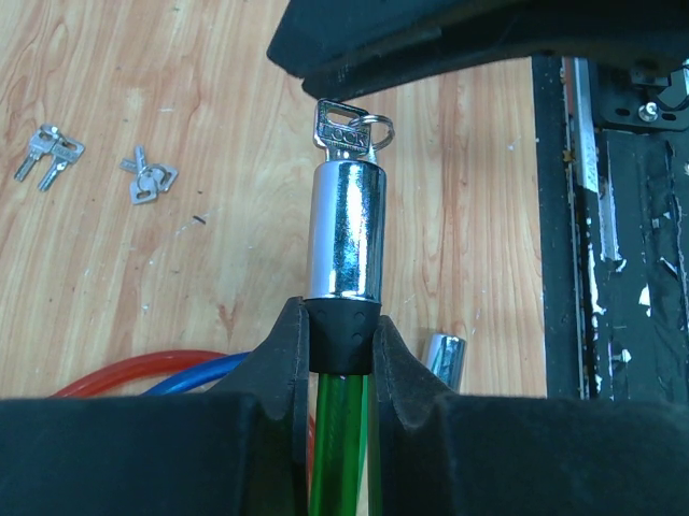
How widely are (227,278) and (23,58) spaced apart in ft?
0.77

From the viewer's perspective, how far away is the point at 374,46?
0.12m

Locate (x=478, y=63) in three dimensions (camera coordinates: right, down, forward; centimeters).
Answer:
(4.4, -6.4, 15.2)

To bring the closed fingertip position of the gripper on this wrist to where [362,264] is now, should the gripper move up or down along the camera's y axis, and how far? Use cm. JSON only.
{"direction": "up", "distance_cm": 1.8}

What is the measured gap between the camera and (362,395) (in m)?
0.12

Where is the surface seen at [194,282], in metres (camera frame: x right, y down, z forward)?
(-0.096, 0.015, 0.298)

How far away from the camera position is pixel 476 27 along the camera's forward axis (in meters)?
0.14

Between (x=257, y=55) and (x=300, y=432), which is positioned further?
(x=257, y=55)

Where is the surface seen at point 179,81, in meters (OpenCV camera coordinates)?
(-0.121, -0.130, 0.343)

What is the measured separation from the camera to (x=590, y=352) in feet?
0.97

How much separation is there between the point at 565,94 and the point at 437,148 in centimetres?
11.9

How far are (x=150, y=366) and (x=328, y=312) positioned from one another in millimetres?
198

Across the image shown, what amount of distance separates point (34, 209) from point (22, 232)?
18 millimetres

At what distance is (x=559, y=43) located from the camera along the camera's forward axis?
0.14m

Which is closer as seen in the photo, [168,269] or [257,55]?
[168,269]

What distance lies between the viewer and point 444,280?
0.30 meters

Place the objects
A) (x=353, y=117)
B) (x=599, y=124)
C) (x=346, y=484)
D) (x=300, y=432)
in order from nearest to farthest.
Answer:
(x=300, y=432)
(x=346, y=484)
(x=353, y=117)
(x=599, y=124)

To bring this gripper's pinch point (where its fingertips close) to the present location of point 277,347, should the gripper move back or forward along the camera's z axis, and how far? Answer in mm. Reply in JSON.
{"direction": "back", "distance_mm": 44}

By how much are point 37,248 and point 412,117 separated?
0.27 m

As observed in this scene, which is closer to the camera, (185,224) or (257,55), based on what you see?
(185,224)

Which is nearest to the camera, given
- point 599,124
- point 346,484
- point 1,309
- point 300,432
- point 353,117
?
point 300,432

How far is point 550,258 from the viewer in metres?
0.32

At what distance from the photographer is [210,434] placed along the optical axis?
1.44 inches

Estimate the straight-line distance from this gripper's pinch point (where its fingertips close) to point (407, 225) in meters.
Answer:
0.18

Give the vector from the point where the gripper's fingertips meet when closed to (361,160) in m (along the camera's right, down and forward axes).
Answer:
(0.003, -0.047, -0.020)

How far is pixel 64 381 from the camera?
10.93 inches

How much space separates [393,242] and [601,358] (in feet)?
0.50
